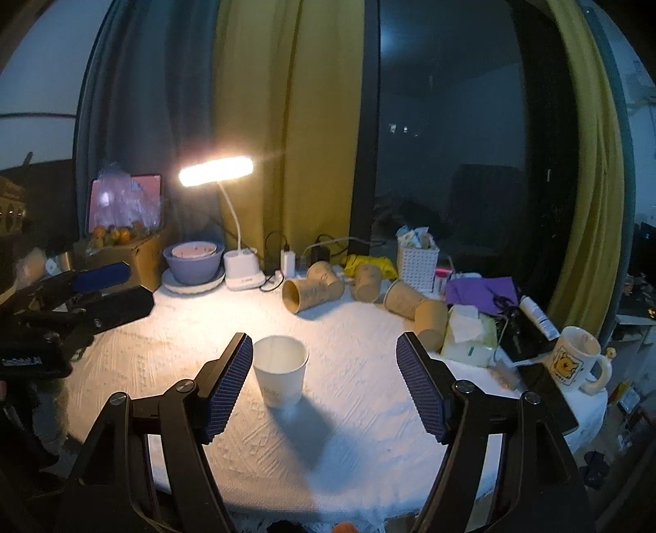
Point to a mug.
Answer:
(576, 361)

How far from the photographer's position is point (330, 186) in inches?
23.70

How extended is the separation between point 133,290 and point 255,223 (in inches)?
20.70

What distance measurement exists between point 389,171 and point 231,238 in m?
0.477

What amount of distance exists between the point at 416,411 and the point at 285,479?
18.7cm

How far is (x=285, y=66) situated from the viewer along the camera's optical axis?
46.6 cm

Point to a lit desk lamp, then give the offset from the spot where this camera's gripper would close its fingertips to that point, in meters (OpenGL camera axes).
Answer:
(240, 263), offset (-0.214, 0.051, -0.486)

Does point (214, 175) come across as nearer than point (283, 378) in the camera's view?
No

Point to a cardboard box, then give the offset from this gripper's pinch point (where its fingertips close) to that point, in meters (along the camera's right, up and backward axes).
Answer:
(131, 254), offset (-0.421, 0.067, -0.303)

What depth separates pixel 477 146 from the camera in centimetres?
70.3

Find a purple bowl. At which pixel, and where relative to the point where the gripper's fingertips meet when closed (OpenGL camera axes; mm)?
(193,263), offset (-302, 49, -395)

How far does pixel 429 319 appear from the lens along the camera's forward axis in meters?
0.400

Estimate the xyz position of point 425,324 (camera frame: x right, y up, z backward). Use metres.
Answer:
(0.171, -0.094, -0.396)

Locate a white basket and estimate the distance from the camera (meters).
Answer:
[416, 263], 0.595 meters

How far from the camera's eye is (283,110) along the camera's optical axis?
52.1 centimetres

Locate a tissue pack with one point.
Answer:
(468,336)

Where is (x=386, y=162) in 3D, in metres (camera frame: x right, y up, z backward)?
(0.177, 0.301, -0.658)

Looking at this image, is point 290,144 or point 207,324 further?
point 290,144

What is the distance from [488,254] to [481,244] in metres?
0.079

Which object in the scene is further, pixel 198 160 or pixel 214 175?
pixel 198 160

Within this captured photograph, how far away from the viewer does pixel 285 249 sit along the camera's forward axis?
63.0 centimetres

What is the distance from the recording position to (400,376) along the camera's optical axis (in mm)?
346

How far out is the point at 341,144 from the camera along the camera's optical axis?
21.68 inches
